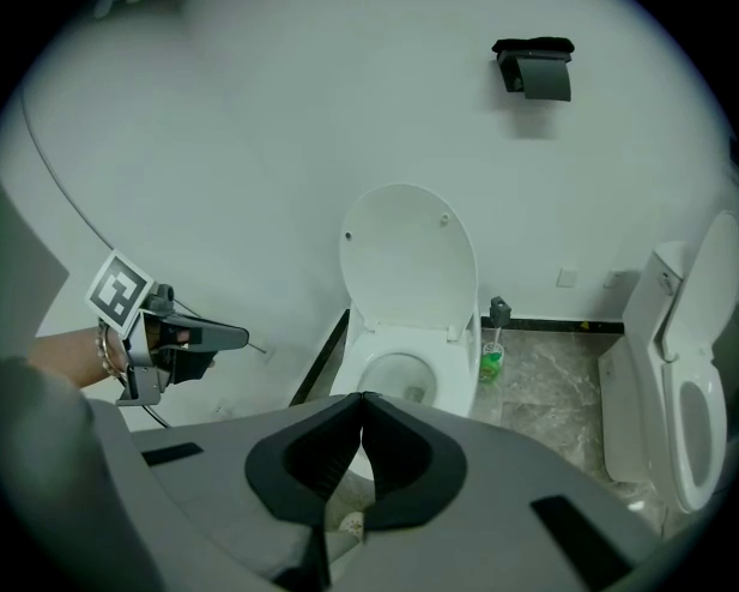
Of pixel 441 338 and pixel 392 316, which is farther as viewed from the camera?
pixel 392 316

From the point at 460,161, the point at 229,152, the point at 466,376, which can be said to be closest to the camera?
the point at 466,376

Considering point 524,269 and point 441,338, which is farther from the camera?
point 524,269

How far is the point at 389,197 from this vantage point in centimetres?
38.3

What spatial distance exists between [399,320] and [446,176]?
0.509m

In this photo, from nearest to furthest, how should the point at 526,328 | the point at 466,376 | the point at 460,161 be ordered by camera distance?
the point at 466,376
the point at 460,161
the point at 526,328

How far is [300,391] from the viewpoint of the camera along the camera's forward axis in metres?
0.936

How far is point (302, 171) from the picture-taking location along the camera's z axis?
0.708 metres

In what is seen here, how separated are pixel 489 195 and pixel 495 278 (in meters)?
0.352

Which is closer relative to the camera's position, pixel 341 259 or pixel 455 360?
pixel 455 360

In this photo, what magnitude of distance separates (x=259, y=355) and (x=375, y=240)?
2.481ft

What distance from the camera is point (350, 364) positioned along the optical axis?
1.774 ft

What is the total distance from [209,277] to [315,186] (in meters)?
0.608

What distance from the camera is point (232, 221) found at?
0.664 meters

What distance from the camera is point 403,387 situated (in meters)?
0.662

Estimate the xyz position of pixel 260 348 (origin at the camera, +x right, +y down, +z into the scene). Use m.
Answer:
(-0.525, 0.250, 0.773)

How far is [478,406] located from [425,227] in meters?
0.756

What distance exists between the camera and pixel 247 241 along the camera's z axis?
0.729 m

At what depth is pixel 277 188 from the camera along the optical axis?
817mm

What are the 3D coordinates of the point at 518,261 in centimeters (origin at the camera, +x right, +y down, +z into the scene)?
(59.1, -13.8, 60.8)

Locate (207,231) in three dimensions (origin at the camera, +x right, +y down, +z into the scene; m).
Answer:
(-0.665, -0.272, 0.575)

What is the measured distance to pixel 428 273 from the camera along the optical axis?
0.442 metres

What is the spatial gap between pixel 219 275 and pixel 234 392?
1.720 feet
